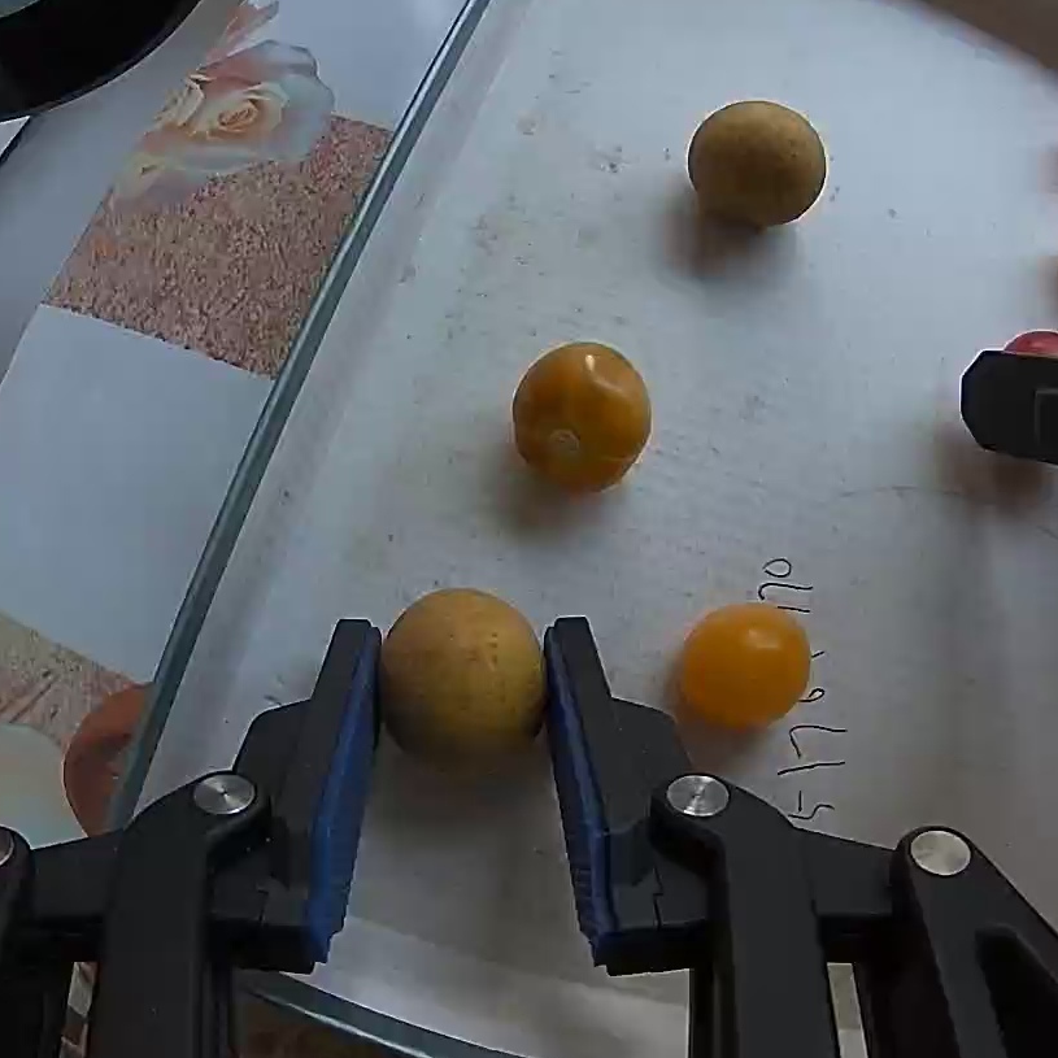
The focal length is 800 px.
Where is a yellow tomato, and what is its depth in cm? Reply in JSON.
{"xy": [582, 401], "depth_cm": 12.3}
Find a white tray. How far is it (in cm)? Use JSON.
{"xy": [1028, 683], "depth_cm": 12.5}
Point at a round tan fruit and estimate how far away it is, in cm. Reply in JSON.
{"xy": [754, 161], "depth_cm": 13.7}
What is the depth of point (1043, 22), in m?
0.181
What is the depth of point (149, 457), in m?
0.144
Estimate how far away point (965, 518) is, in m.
0.135
